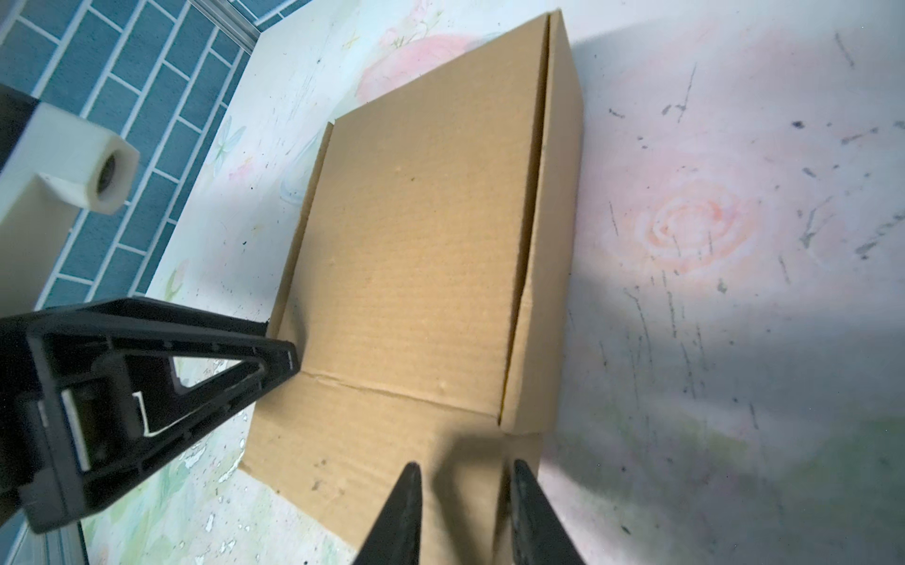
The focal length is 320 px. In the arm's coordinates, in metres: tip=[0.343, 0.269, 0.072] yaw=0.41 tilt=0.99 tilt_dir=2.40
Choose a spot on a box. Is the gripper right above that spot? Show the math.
Box: at (419, 307)
Going straight down, the gripper lands at: (459, 477)
Gap right in the image ~ -0.016 m
Gap up in the image ~ 0.054 m
Image right, in the arm's axes = (cos(yaw), sin(yaw)) = (cos(0.41), sin(0.41)) = (0.917, 0.399)
Image up, in the arm's axes = (-sin(yaw), cos(yaw)) = (-0.399, 0.917)
Move = gap right * image right + gap up * image up = -0.016 * (0.917, 0.399) + 0.054 * (-0.399, 0.917) = (-0.036, 0.043) m
Target = tip + move = (0.343, 0.269) + (-0.036, 0.043) = (0.307, 0.312) m
Distance to move = sqrt((-0.036)**2 + 0.043**2) = 0.056 m
Lined up (within 0.02 m)? 0.056 >= 0.02, so no
